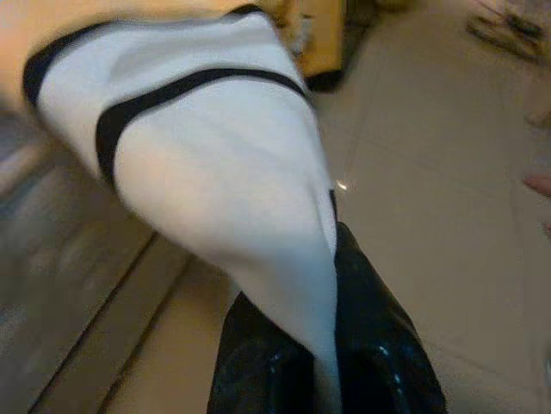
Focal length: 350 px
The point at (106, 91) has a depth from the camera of 0.090 m.
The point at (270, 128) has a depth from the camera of 0.071 m.
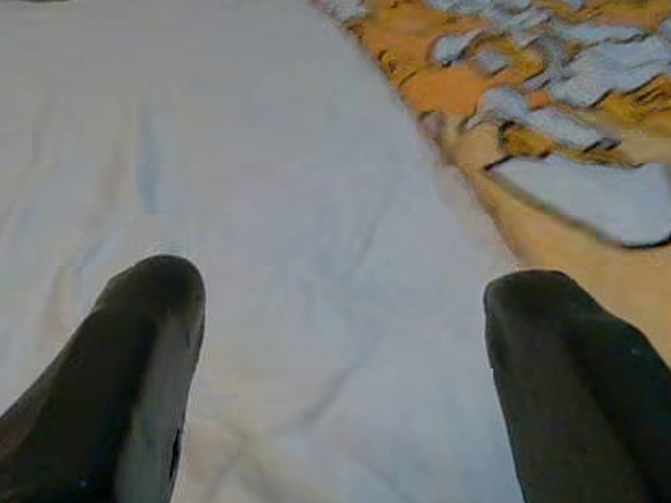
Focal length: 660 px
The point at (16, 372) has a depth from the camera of 0.325 m.
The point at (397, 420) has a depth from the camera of 0.317 m.
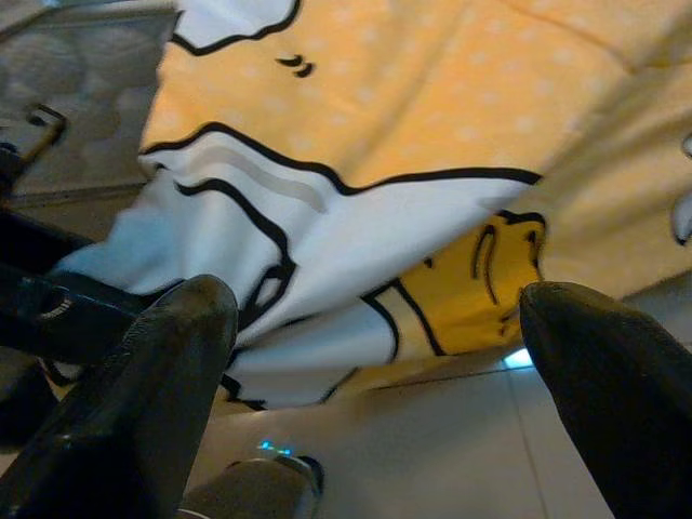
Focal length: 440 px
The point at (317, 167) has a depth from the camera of 0.189 m.
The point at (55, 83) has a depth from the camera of 0.412 m.
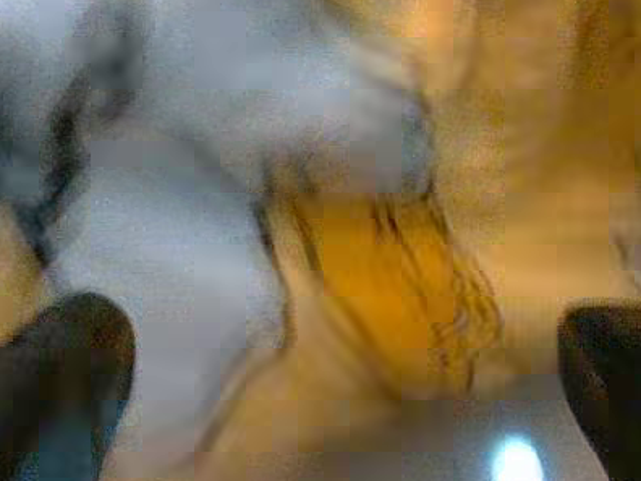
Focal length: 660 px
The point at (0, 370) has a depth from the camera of 0.074 m.
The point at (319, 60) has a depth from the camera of 0.230 m.
